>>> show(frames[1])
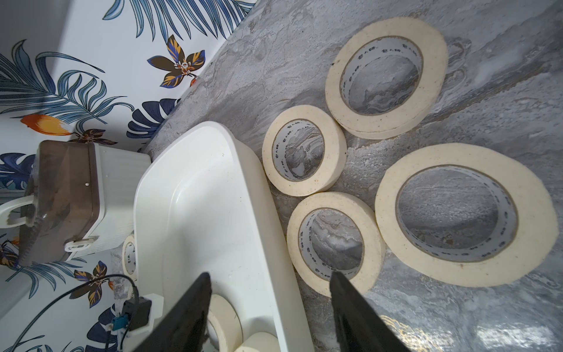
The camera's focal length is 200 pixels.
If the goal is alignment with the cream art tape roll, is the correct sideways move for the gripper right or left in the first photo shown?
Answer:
right
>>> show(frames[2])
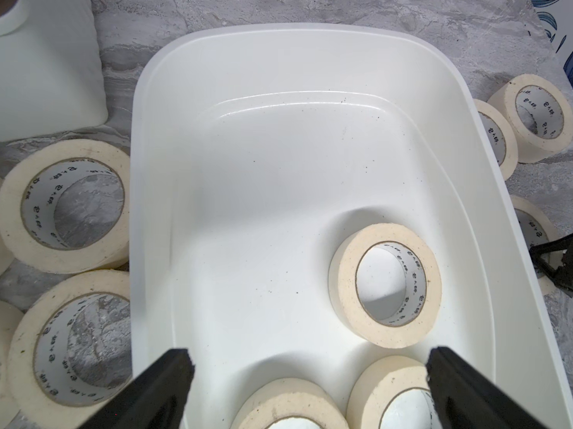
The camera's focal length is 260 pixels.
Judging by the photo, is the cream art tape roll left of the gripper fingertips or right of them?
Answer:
left
